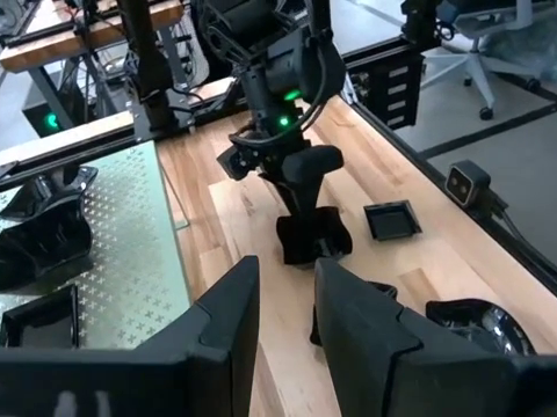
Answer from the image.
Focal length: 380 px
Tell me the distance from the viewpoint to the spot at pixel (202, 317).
Roughly 6.7 cm from the viewpoint.

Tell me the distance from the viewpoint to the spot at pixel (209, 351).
Roughly 5.6 cm from the viewpoint.

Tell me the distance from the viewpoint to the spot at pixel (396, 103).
Roughly 89.4 cm from the viewpoint.

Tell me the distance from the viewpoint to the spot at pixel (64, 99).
Roughly 184.5 cm from the viewpoint.

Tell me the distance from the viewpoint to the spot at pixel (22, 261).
Roughly 34.4 cm from the viewpoint.

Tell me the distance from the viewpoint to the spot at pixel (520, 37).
Roughly 193.3 cm from the viewpoint.

